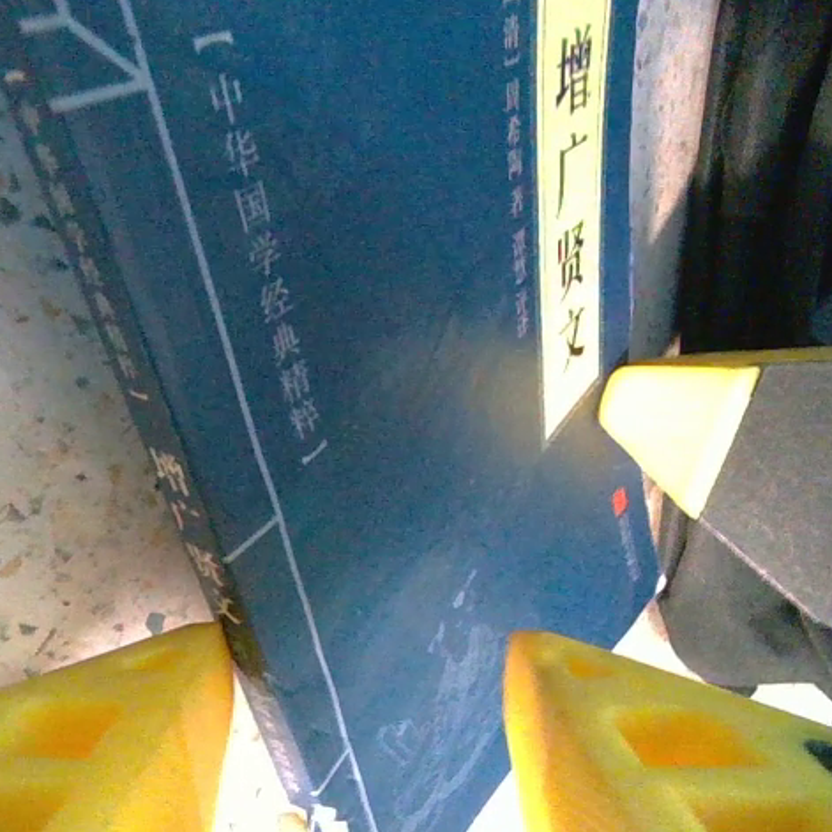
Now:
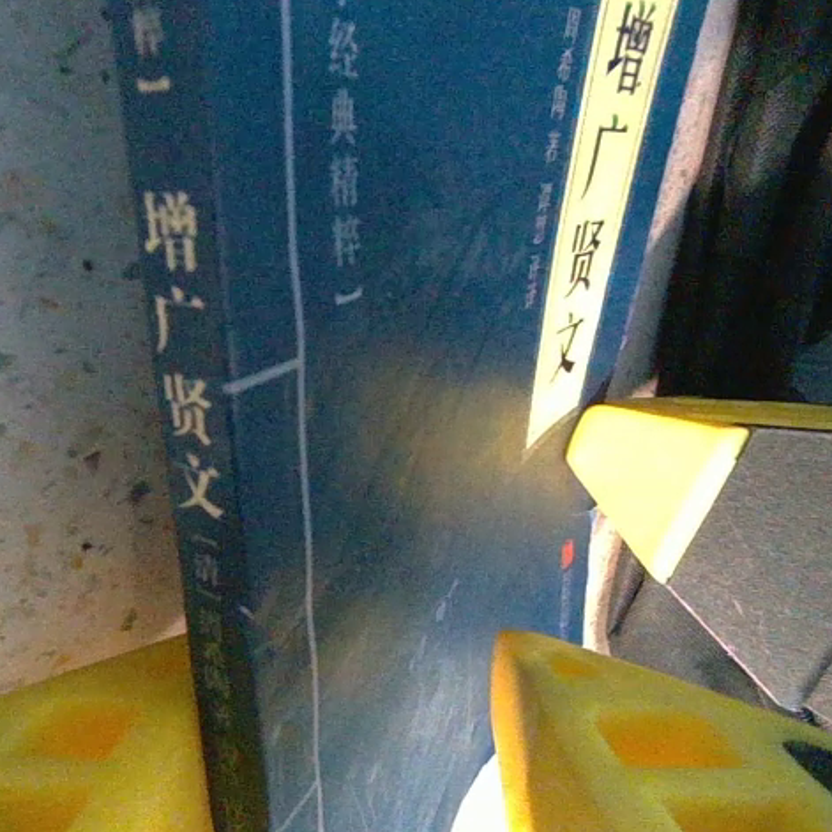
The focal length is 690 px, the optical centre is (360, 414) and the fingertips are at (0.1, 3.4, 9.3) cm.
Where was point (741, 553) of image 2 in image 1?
[765, 482]
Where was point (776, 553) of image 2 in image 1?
[798, 478]
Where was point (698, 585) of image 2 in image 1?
[729, 516]
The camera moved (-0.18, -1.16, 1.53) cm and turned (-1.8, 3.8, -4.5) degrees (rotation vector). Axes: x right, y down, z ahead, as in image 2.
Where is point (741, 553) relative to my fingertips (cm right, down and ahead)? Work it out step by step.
Match in image 1: (765, 482)
Lens distortion: small
Without the rotation = (765, 482) rotated by (1.8, -3.8, 4.5) degrees = (699, 487)
Shift in y = 487 - 553 = -66 px
Pixels from centre = 487 - 414 = 73 px
Depth = (focal length * move down - pixels from centre * move ahead) / shift = (690 * (-1.16) - 73 * 1.53) / (-66) = (-800.4 - 111.69) / (-66) = -912.09 / (-66) = 13.8 cm
Right of the camera = (x - centre x) * depth / focal length = (741 - 360) * 13.8 / 690 = 7.6 cm
Down from the camera = (y - centre y) * depth / focal length = (553 - 414) * 13.8 / 690 = 2.8 cm
Offset = (right, down, depth) - fingertips = (7.6, 2.8, 13.8) - (0.1, 3.4, 9.3) = (7.5, -0.6, 4.5) cm
Is that point where the fingertips would close? no
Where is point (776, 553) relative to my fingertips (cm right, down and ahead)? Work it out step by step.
Match in image 1: (798, 478)
Lens distortion: small
Without the rotation = (798, 478) rotated by (1.8, -3.8, 4.5) degrees = (730, 485)
Shift in y = 485 - 553 = -68 px
Pixels from centre = 485 - 414 = 71 px
Depth = (focal length * move down - pixels from centre * move ahead) / shift = (690 * (-1.16) - 71 * 1.53) / (-68) = (-800.4 - 108.63) / (-68) = -909.03 / (-68) = 13.4 cm
Right of the camera = (x - centre x) * depth / focal length = (776 - 360) * 13.4 / 690 = 8.1 cm
Down from the camera = (y - centre y) * depth / focal length = (553 - 414) * 13.4 / 690 = 2.7 cm
Offset = (right, down, depth) - fingertips = (8.1, 2.7, 13.4) - (0.1, 3.4, 9.3) = (8.0, -0.7, 4.1) cm
Is that point where the fingertips would close? no
